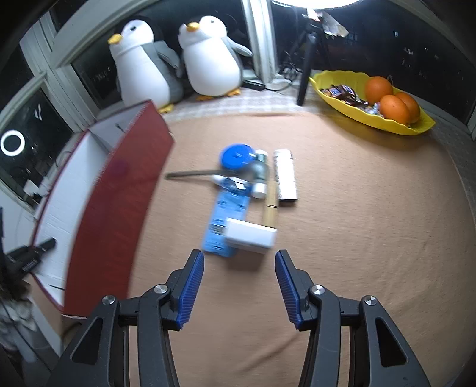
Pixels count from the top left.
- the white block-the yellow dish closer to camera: white block
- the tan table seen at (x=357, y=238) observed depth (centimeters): 18.2
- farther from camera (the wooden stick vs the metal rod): metal rod
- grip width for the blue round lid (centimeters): 5.2
